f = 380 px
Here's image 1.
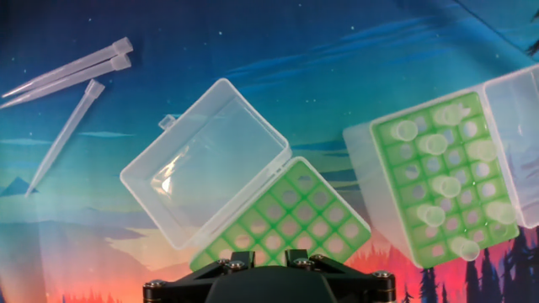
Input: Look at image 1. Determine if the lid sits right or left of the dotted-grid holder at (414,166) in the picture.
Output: Left.
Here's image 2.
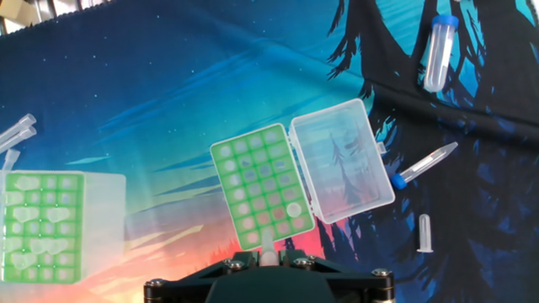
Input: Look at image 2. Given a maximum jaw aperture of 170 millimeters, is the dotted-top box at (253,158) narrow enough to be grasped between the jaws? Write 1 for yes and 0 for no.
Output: 1
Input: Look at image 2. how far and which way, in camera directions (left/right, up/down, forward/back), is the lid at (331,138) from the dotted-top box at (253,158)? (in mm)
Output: 107 millimeters to the right, 29 millimeters up, 131 millimeters forward.
